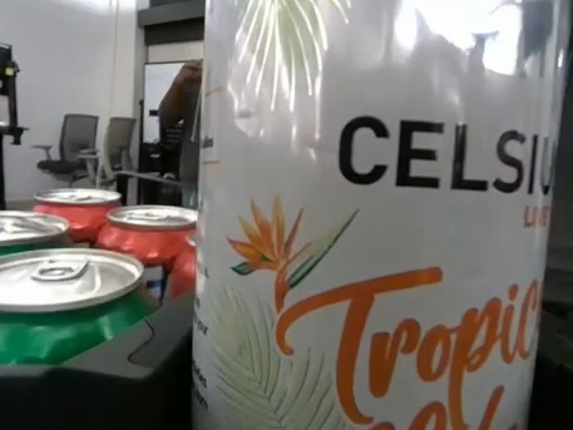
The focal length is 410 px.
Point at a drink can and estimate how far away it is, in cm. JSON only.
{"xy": [383, 95], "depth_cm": 5.1}
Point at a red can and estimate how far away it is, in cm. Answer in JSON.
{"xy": [82, 206], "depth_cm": 26.0}
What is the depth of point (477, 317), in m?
0.06
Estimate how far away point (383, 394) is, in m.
0.05
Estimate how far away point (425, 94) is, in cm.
5.2
